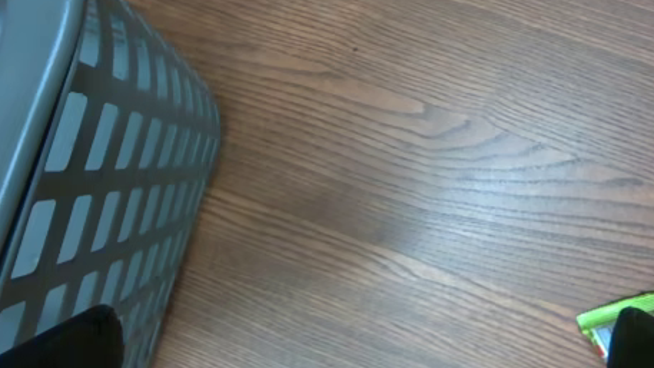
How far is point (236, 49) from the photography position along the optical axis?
39.5 cm

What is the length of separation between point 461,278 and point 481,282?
1.7 cm

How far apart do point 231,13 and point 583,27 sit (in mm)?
294

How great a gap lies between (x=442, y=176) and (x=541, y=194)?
0.082 metres

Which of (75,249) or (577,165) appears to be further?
(577,165)

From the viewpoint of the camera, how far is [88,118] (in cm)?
16.4

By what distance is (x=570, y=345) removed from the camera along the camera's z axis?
1.202 feet

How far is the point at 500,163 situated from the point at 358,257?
0.139 metres

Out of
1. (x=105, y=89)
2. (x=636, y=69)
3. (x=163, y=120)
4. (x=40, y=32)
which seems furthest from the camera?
(x=636, y=69)

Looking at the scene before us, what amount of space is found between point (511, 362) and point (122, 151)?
33.3 cm

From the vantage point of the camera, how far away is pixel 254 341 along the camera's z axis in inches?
15.59

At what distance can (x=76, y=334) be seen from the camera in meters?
0.085

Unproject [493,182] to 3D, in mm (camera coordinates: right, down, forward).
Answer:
(136, -1, 372)

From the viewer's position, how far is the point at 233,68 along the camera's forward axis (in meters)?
0.396

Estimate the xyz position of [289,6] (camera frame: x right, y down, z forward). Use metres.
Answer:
(-0.031, -0.150, 0.390)

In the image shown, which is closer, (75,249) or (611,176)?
(75,249)

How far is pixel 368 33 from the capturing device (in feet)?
1.256

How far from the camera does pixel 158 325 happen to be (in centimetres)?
37.3

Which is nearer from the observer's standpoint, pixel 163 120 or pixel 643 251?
pixel 163 120

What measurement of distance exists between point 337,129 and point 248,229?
4.39 inches

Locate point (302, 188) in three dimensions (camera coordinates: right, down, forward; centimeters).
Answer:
(-1.9, 0.3, 39.0)

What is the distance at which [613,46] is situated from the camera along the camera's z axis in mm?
360

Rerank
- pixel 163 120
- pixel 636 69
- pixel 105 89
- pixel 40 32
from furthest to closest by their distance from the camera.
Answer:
pixel 636 69 > pixel 163 120 > pixel 105 89 > pixel 40 32
